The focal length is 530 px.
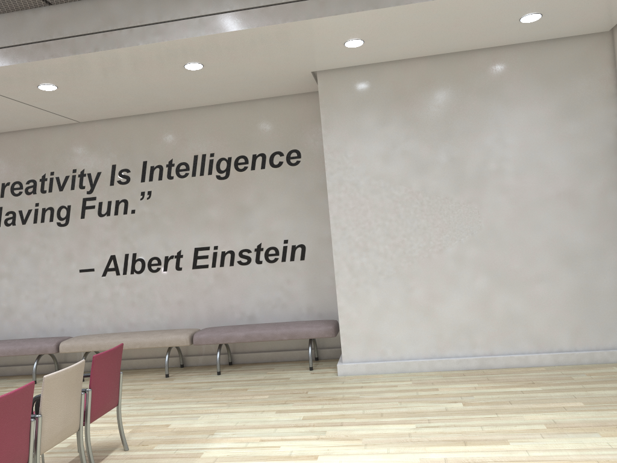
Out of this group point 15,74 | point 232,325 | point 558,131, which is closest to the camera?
point 15,74

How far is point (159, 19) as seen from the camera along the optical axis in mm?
4857

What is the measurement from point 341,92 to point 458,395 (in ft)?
11.4

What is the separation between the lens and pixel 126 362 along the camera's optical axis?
7.43m

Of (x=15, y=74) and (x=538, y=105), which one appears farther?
(x=538, y=105)

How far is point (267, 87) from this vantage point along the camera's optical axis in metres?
6.60

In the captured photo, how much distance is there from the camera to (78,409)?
150 inches

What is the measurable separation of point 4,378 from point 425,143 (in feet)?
21.6

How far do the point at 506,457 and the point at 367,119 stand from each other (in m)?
3.80

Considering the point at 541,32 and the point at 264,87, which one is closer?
the point at 541,32

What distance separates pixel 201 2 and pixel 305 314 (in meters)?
4.00

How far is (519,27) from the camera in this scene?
209 inches

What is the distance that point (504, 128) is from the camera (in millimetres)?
5868

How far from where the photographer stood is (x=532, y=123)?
5.82m

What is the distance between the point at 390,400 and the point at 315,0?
12.2ft

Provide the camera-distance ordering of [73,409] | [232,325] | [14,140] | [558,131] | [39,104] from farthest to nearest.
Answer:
[14,140] > [232,325] > [39,104] > [558,131] > [73,409]

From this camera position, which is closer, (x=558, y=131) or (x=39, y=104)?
(x=558, y=131)

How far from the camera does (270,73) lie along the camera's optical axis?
6.07 metres

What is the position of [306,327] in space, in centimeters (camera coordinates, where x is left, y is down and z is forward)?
(3, 116, 654)

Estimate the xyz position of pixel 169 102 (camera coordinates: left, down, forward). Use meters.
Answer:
(1.80, -1.67, 6.91)

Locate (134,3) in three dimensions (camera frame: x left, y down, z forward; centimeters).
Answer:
(159, -209, 490)

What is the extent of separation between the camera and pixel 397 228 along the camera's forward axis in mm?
6057

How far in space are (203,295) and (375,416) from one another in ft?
11.2
